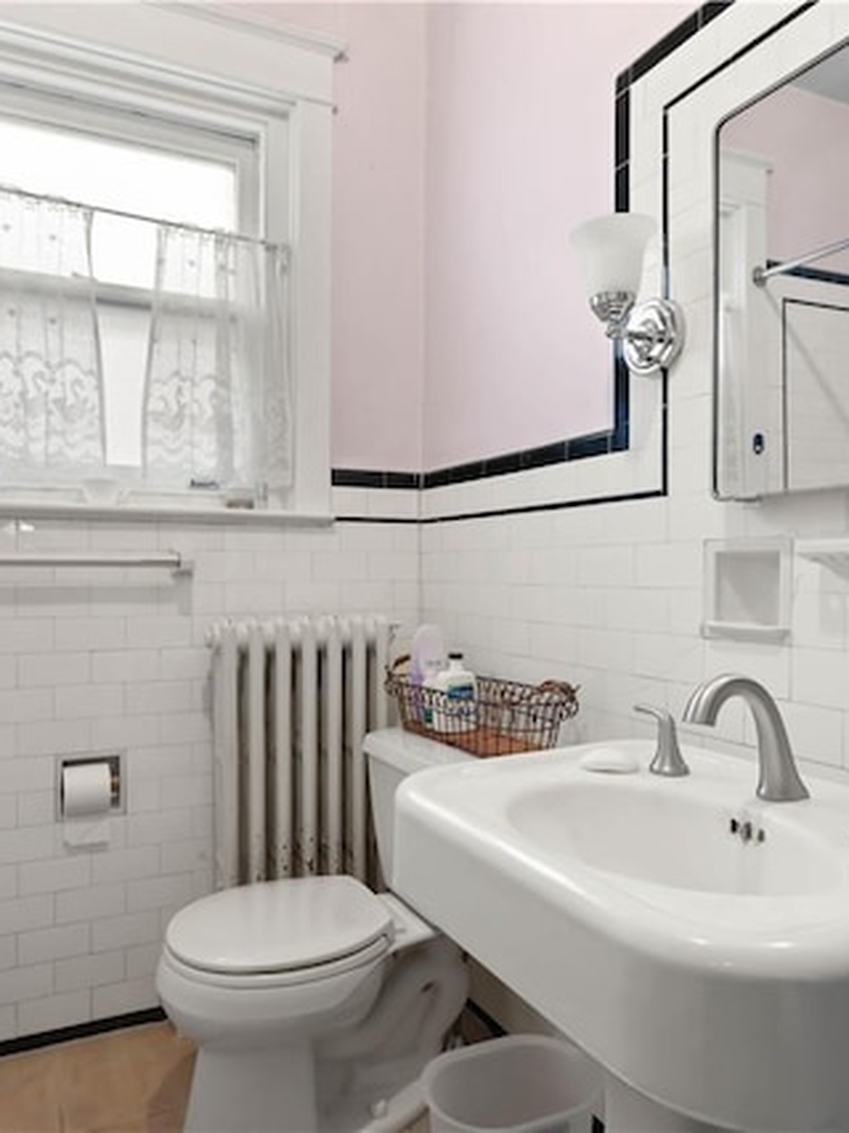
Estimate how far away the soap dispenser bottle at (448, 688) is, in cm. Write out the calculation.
Edge pixels: (450, 652), (453, 734)
Actual size ≈ 17.5 cm
Apparent size = sqrt((453 - 450)^2 + (734 - 652)^2) = 82 px
Focal length ≈ 780 px
Distance = focal length * actual size / apparent size = 780 * 17.5 / 82 = 166.5 cm
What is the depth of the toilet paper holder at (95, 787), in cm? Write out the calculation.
Edge pixels: (91, 755), (91, 818)
Actual size ≈ 14.7 cm
Apparent size = 818 - 755 = 63 px
Distance = focal length * actual size / apparent size = 780 * 14.7 / 63 = 182.0 cm
